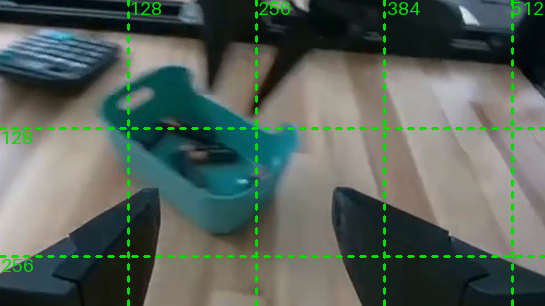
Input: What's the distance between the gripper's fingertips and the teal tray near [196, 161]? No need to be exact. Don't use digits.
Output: twenty-four centimetres
